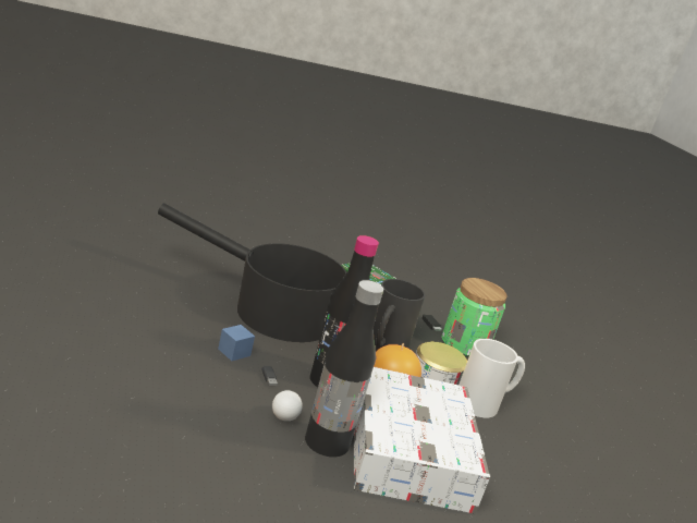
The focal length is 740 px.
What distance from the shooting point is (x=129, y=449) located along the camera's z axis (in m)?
0.858

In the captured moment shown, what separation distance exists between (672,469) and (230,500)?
0.678m

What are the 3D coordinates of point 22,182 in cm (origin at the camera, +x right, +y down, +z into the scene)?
(-65.7, -15.9, 148.0)

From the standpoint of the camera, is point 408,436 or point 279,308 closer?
point 408,436

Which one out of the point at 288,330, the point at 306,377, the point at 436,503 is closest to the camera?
the point at 436,503

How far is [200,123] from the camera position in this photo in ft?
7.175

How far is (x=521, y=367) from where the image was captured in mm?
1133

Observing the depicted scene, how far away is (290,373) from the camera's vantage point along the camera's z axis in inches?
42.74

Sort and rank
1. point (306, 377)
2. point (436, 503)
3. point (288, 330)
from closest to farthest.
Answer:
point (436, 503) < point (306, 377) < point (288, 330)

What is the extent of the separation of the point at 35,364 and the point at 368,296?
45.3 centimetres

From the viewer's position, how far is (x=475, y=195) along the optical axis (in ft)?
7.209

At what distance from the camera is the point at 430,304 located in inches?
55.97

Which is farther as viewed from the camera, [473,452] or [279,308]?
[279,308]

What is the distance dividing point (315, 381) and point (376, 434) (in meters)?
0.193

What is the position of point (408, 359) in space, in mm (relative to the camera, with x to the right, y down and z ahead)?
(88, 141, 1066)

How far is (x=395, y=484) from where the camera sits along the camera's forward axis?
883 mm

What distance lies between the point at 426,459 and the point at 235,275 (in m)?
0.584

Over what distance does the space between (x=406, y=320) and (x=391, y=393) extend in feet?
0.677

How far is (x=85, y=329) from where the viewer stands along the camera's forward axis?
1060 mm

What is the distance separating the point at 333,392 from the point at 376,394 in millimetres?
99

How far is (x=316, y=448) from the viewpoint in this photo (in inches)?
36.72

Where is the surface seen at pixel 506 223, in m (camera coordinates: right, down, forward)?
(0.435, -0.103, 2.016)
